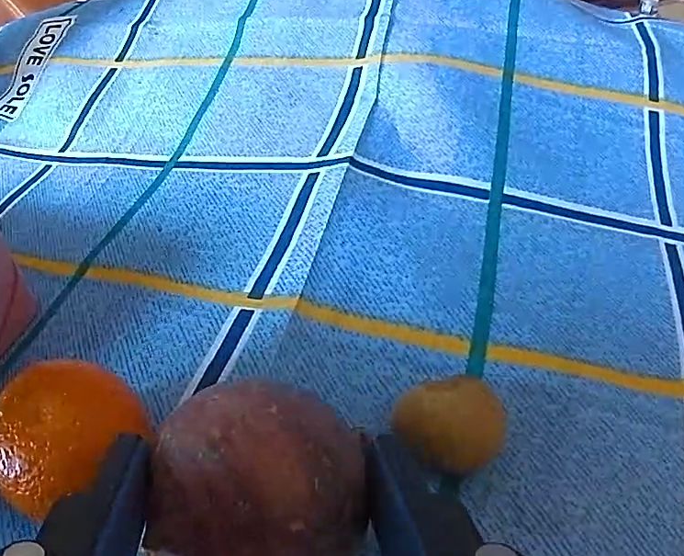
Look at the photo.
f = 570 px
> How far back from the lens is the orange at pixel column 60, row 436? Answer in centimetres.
approximately 11.9 centimetres
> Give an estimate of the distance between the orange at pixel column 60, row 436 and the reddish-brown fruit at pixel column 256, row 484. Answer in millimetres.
approximately 58 millimetres
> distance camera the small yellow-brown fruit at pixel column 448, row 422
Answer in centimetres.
approximately 13.3 centimetres
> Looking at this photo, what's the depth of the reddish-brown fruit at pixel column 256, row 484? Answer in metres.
approximately 0.094 metres
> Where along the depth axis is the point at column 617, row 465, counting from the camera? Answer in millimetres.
approximately 140 millimetres
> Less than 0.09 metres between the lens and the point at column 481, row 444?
no
